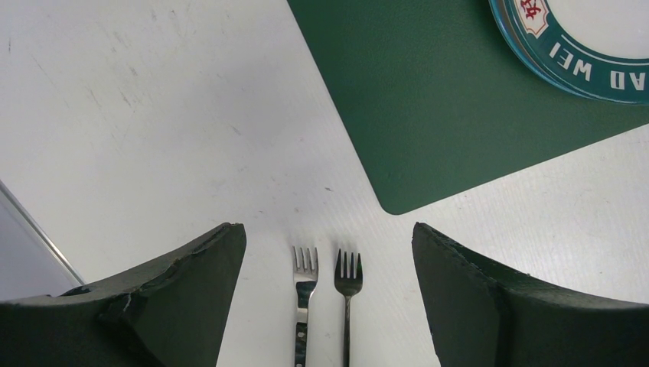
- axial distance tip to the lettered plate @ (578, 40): 127 mm.
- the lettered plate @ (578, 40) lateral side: Right.
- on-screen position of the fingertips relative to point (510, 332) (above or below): Above.
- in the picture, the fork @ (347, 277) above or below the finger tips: Below.
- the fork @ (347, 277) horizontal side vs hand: Right.
